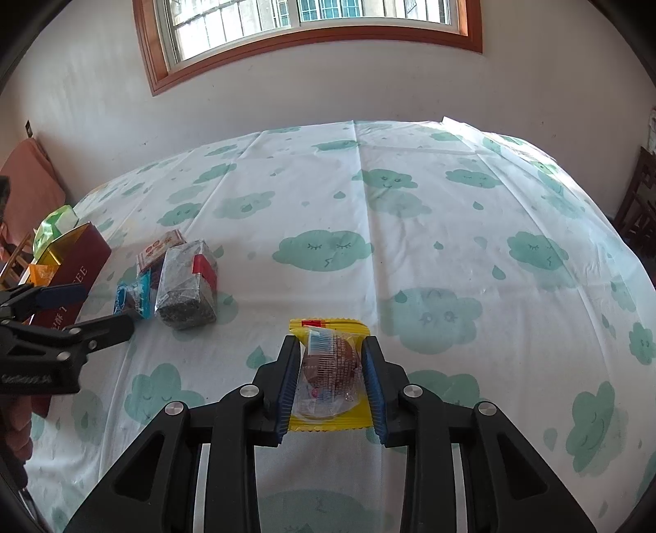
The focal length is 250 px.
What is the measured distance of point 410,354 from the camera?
125mm

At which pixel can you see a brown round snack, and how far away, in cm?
(330, 369), 10.4 cm

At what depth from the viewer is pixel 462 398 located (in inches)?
4.10

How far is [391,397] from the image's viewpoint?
0.074 metres

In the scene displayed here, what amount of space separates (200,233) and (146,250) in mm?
58

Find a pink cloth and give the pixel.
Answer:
(29,197)

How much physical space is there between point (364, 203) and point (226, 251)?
125 millimetres

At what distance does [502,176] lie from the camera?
0.241 meters

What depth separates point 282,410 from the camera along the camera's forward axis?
0.241 ft

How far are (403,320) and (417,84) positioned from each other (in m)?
1.070

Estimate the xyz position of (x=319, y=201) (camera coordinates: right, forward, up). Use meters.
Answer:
(-0.009, 0.225, 0.070)

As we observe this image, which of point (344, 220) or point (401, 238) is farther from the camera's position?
point (344, 220)

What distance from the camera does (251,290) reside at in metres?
0.165

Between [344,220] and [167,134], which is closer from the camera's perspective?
[344,220]

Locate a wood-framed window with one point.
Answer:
(311, 24)

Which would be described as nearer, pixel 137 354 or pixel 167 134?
pixel 137 354

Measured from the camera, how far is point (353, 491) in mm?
82

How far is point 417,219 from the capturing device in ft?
0.643

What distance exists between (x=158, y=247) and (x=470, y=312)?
0.771ft

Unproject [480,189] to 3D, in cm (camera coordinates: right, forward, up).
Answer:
(16.1, 22.2, 9.4)
